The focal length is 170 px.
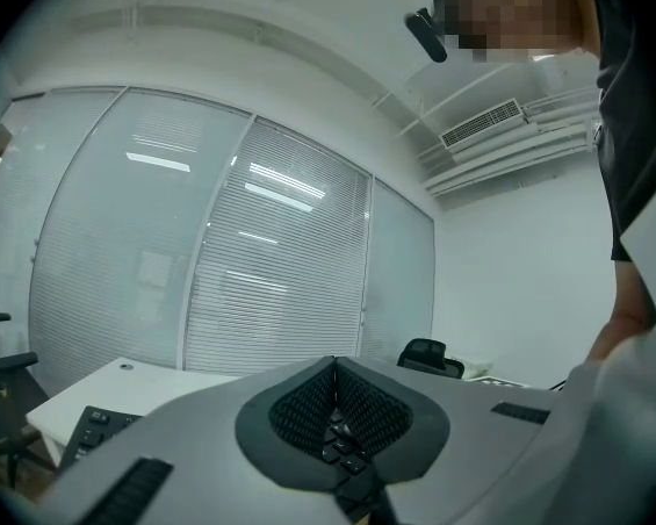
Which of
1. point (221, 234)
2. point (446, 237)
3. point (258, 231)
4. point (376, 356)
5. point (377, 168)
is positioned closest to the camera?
point (221, 234)

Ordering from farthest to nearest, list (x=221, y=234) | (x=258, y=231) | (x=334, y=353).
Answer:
(x=334, y=353)
(x=258, y=231)
(x=221, y=234)

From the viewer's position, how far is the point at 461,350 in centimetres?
132.1

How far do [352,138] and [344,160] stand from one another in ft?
1.019

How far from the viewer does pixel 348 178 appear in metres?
1.312

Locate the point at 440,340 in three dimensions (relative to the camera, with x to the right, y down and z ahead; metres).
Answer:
(1.154, 0.792, 1.500)

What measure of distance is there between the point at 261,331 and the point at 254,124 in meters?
1.301

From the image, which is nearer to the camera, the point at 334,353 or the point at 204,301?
the point at 204,301

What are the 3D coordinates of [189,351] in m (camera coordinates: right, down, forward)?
(-0.657, 0.409, 0.644)

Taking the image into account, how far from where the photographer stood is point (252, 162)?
94.4 cm

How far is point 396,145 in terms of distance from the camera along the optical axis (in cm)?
175.4

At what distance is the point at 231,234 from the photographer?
84.0 centimetres

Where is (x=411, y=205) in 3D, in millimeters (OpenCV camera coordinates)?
(869, -612, 1694)

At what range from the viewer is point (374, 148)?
59.96 inches

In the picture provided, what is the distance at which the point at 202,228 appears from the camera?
2.491ft

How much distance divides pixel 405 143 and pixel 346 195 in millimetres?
1448

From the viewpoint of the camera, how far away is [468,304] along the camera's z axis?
1425mm

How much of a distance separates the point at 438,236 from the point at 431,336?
3.744ft

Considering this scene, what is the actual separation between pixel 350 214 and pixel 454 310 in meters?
1.422

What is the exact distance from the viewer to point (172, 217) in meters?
0.690

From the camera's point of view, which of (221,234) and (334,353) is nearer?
(221,234)

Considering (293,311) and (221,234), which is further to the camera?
(293,311)

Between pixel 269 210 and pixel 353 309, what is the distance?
0.812 metres
